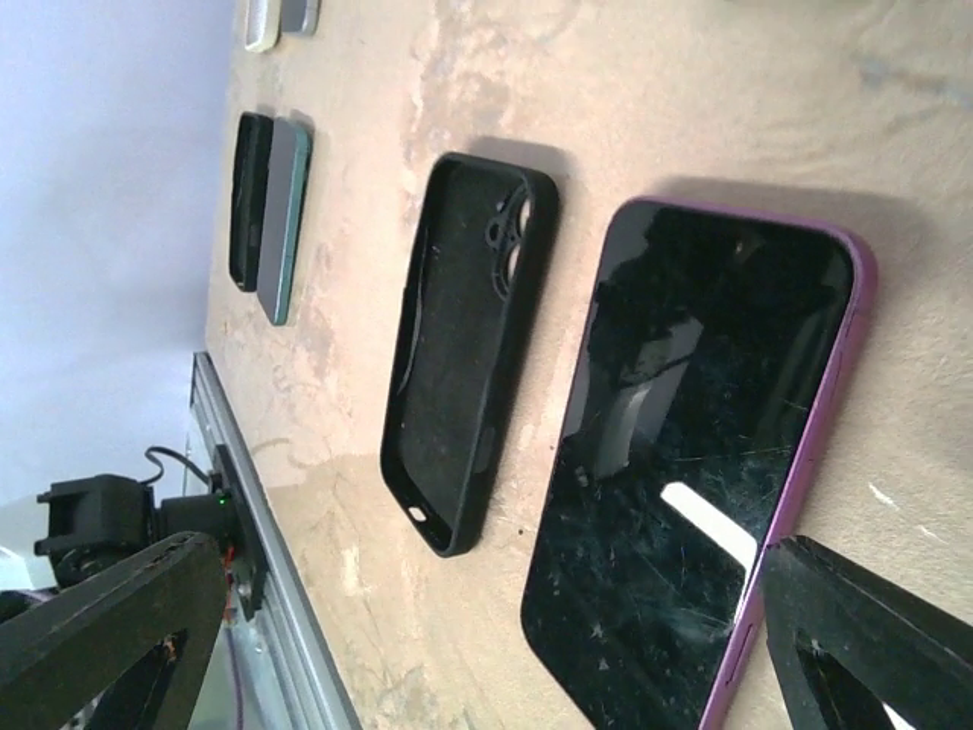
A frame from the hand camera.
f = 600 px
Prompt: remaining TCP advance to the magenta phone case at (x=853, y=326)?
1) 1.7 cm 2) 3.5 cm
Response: 2

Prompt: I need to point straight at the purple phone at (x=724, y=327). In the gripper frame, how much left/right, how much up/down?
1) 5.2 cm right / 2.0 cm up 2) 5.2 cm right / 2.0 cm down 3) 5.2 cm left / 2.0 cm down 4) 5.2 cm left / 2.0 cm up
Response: 1

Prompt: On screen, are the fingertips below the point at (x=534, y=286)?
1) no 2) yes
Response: 2

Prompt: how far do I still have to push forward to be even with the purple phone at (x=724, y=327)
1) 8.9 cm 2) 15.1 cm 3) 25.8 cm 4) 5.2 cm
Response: 4

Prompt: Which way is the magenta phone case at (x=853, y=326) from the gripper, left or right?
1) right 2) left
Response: 1

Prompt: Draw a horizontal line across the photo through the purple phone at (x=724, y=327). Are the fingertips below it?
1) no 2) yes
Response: 2

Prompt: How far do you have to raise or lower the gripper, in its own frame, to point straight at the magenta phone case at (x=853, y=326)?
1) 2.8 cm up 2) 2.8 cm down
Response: 1

